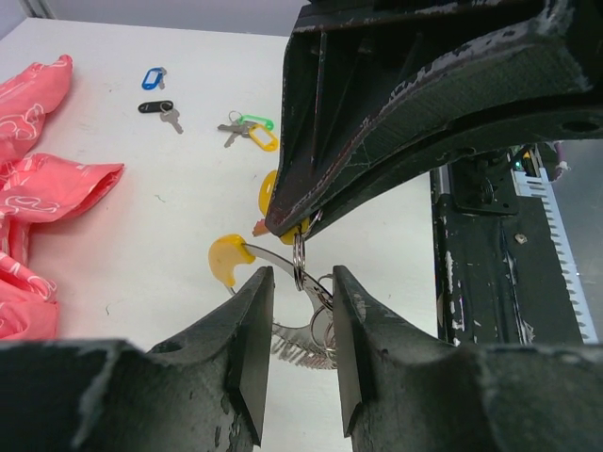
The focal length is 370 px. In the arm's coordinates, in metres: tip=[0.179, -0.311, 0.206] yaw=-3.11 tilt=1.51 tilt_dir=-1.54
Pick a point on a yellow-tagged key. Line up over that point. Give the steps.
Yellow-tagged key: pixel (252, 130)
Spot straight below the gripper: (313, 384)
Error right in the picture ≈ -0.073 m
Error up in the picture ≈ 0.309 m
Picture right, in the arm's axes = (cos(yaw), sin(yaw)) = (cos(-3.11), sin(-3.11)) = (-1.000, -0.032)
Picture up, in the arm's axes = (-sin(yaw), cos(yaw)) = (0.032, -1.000)
Move = error right × picture right + error up × picture up = -0.073 × (-1.000, -0.032) + 0.309 × (0.032, -1.000) = (0.083, -0.307) m
Target = tip + move = (0.179, -0.311) + (0.083, -0.307) = (0.262, -0.618) m
Distance to move = √(0.083² + (-0.307)²) = 0.318 m
Lined up already (within 0.02 m)? 0.318 ≥ 0.02, so no
